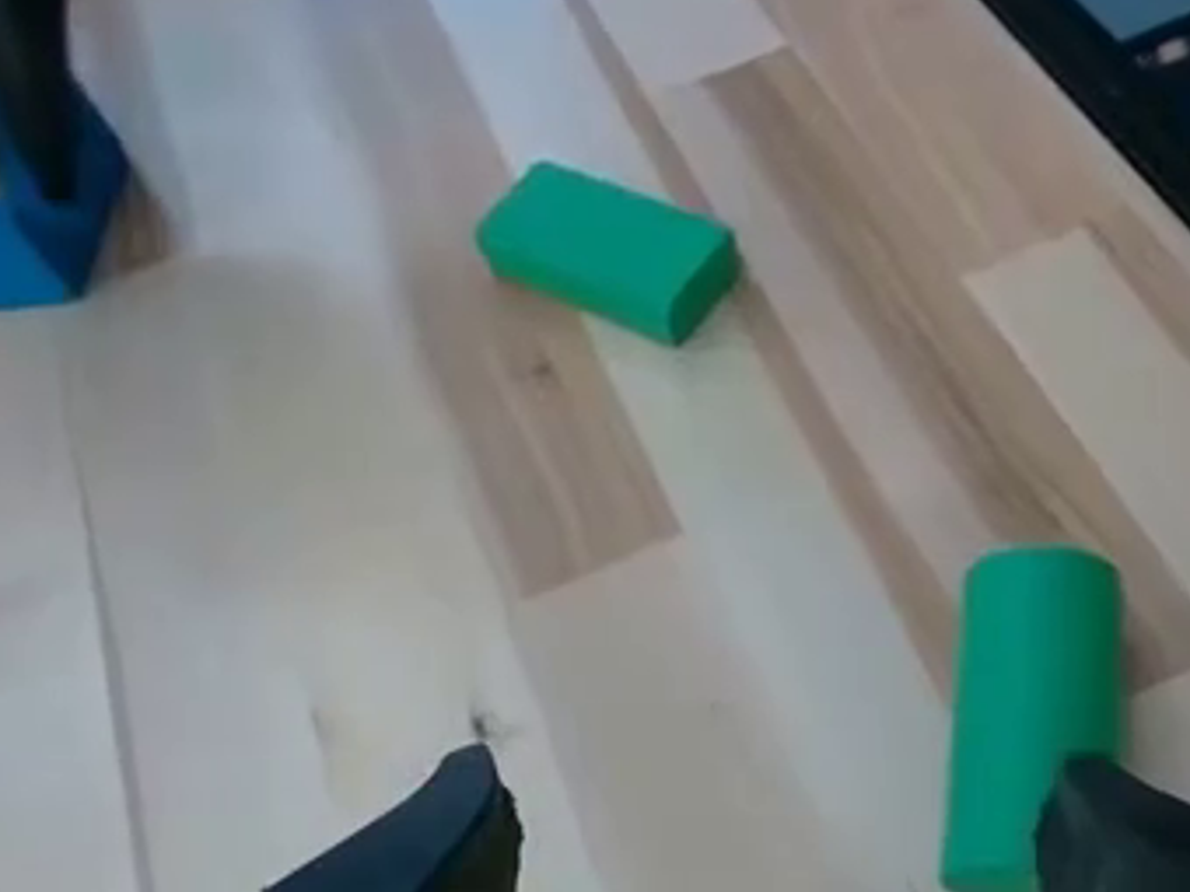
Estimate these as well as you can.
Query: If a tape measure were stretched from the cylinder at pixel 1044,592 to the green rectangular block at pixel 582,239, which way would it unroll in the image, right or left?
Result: left
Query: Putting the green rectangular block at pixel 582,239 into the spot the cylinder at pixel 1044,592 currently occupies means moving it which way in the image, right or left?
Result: right
